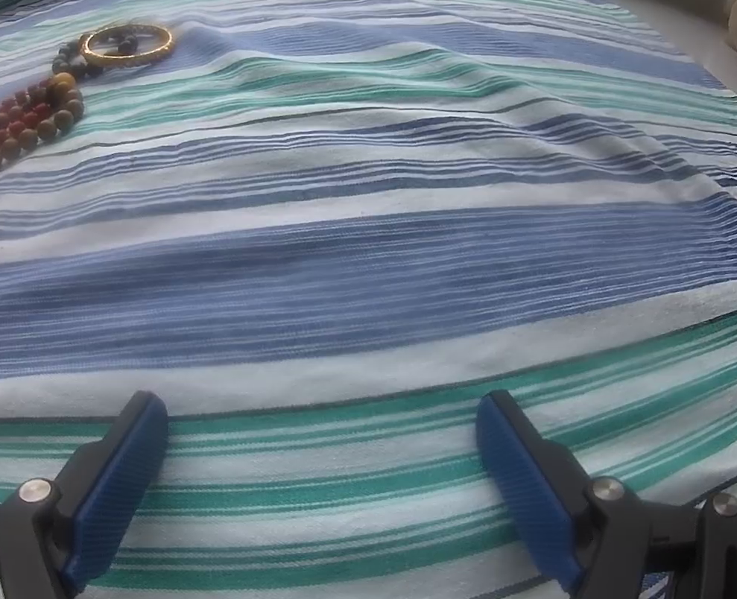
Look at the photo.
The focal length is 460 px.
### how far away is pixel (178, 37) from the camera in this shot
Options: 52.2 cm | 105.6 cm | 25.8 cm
25.8 cm

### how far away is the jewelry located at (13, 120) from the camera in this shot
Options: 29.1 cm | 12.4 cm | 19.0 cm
19.0 cm

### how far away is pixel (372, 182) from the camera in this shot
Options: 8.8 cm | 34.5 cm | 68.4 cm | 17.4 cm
17.4 cm

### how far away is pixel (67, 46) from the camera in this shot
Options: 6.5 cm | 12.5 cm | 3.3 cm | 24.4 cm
24.4 cm

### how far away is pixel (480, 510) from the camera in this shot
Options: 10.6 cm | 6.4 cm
10.6 cm

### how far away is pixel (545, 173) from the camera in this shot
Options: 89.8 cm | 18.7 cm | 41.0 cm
18.7 cm

